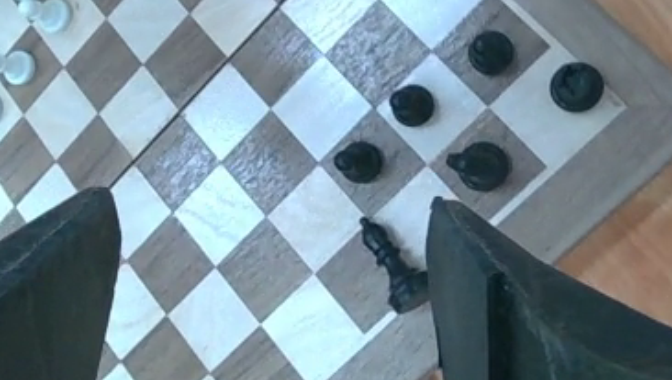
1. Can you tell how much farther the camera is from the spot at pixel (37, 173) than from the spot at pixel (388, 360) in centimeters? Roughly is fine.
5cm
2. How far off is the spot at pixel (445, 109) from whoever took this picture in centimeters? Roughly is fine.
29cm
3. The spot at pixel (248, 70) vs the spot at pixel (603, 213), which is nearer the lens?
the spot at pixel (603, 213)
